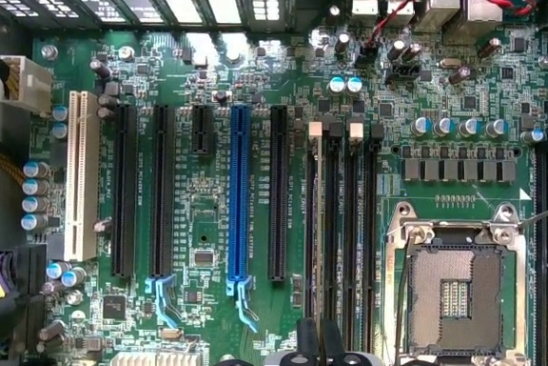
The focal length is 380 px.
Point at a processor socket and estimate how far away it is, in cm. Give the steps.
Pixel: (455, 298)
Edges: (385, 287), (525, 289)
Size in pixels = sqrt((525 - 385)**2 + (289 - 287)**2) = 140 px
True size ~ 7.6 cm
Distance from the camera = focal length * true size / size in pixels = 380 * 7.6 / 140 = 20.6 cm
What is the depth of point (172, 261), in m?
0.201
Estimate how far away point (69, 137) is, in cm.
18.7
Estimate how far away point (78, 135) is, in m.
0.189
